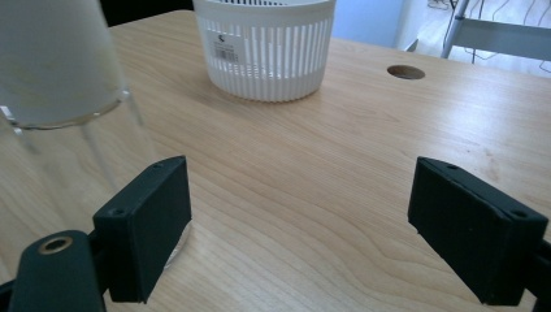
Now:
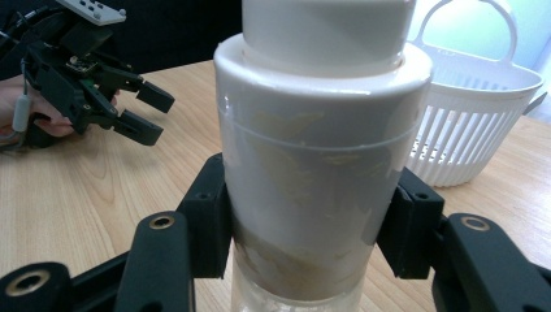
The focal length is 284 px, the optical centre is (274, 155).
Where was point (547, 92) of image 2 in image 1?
[420, 40]
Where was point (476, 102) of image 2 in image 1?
[286, 16]
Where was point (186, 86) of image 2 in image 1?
hidden
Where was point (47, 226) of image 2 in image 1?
out of view
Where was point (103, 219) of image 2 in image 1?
out of view
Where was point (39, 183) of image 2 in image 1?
out of view
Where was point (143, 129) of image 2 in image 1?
out of view
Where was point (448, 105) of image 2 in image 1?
[265, 24]
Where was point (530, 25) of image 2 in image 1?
out of view
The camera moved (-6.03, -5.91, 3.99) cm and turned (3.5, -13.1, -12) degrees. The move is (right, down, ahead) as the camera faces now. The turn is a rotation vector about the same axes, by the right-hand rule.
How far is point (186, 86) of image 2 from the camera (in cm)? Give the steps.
Same point in image 1: hidden, so can't triangulate
Depth ≈ 45.4 cm
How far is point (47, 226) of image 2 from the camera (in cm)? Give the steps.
Same point in image 1: out of view, so can't triangulate
Depth ≈ 22.3 cm
